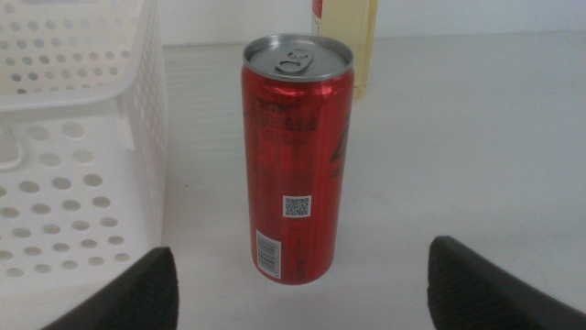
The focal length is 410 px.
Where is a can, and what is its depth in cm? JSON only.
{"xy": [298, 165], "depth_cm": 20.1}
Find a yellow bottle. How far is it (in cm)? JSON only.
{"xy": [348, 32], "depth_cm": 42.1}
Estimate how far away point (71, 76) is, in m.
0.393
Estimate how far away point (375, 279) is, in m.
0.266
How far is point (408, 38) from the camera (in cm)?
64.5
